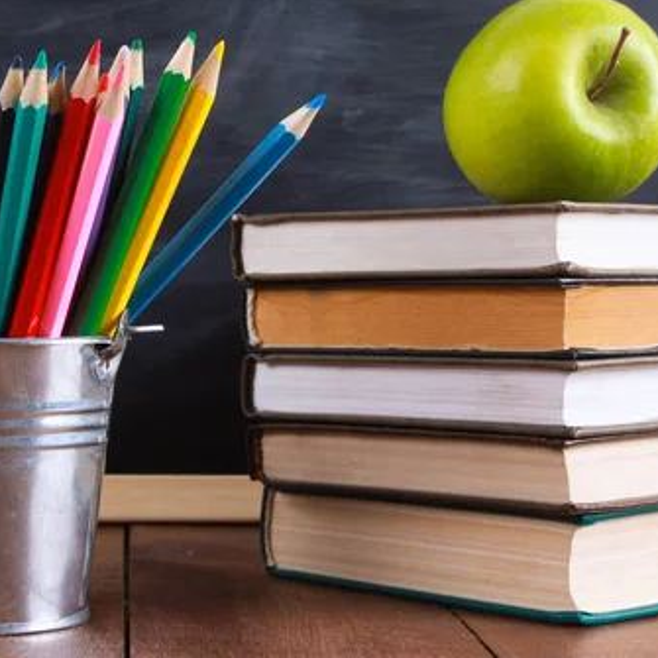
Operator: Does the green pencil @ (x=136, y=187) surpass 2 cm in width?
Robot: Nope.
